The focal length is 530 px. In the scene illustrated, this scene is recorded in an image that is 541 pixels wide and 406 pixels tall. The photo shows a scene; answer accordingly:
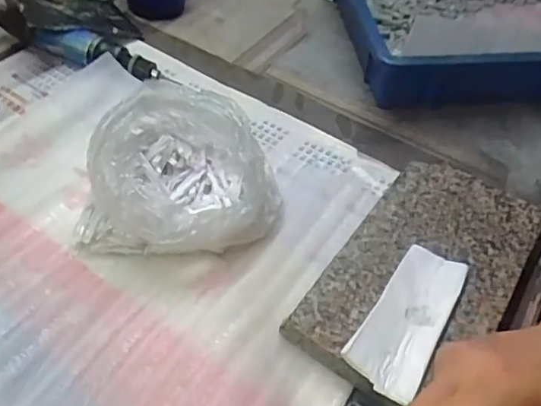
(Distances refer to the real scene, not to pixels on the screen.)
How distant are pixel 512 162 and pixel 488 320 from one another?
22.2cm

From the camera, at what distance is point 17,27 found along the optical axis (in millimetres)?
641

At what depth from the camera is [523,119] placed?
600 millimetres

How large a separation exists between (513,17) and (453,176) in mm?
389

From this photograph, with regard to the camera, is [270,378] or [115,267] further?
[115,267]

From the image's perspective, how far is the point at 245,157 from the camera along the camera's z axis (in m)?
0.460

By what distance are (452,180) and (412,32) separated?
28.4 cm

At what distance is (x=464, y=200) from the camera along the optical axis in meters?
0.501

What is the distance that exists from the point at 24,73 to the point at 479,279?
55.2cm

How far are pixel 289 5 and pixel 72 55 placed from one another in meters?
0.344

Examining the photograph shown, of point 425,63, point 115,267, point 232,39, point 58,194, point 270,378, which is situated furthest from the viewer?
point 232,39

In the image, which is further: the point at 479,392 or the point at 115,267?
the point at 115,267

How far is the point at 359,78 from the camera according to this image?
2.138 ft

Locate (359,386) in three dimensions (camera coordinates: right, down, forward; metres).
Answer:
(0.065, 0.135, 0.397)

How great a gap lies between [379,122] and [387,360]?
0.302 m

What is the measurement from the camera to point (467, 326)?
1.355ft

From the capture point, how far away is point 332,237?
50.0 cm

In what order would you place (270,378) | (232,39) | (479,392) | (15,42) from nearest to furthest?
(479,392) < (270,378) < (15,42) < (232,39)

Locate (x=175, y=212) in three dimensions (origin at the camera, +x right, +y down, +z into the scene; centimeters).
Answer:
(-8.2, 0.8, 45.5)

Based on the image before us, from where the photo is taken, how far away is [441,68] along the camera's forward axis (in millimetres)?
571

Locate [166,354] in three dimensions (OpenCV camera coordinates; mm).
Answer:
(-78, 113, 392)

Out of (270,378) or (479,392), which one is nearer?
(479,392)

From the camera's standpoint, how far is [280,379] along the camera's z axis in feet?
1.307
